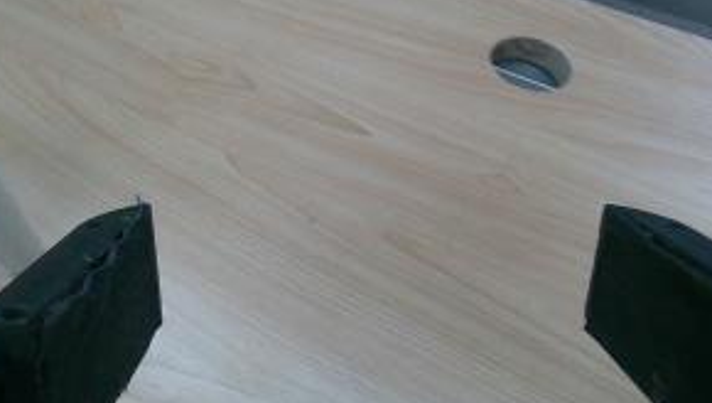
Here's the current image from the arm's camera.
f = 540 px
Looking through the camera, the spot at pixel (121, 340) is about 8.0 centimeters away.
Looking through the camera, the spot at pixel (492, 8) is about 36.1 centimeters away.
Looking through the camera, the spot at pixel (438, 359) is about 22.4 centimeters away.
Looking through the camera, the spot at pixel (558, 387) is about 22.2 centimeters away.
